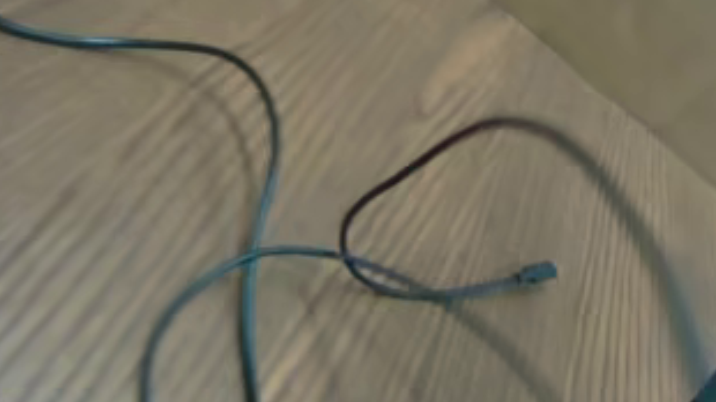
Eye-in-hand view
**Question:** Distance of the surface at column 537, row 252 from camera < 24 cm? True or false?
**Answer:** False

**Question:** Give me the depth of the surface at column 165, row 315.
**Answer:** 33.7 cm

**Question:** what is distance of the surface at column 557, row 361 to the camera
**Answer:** 46.0 cm

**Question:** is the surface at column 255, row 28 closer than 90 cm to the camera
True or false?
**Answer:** True

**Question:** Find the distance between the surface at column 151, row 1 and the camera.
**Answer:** 46.6 cm

